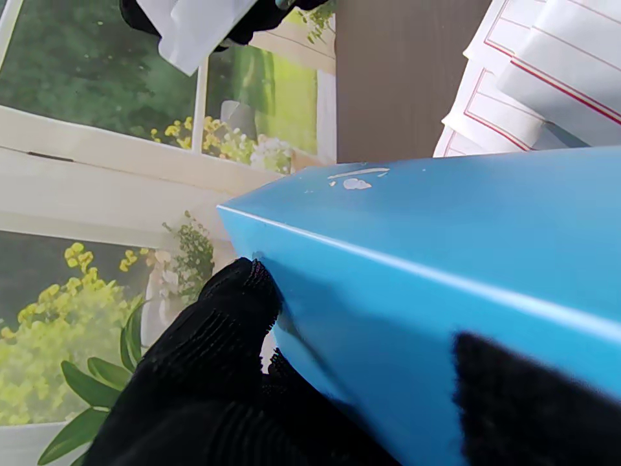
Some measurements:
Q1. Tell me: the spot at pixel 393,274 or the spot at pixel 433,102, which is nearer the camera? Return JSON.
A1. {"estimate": "spot at pixel 393,274"}

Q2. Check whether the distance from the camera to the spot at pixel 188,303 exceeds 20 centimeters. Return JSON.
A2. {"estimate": true}

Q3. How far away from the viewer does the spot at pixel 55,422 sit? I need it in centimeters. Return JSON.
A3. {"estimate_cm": 32.0}

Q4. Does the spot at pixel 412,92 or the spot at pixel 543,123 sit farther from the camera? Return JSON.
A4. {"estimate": "spot at pixel 412,92"}

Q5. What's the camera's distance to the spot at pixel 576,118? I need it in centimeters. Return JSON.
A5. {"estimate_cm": 18.8}

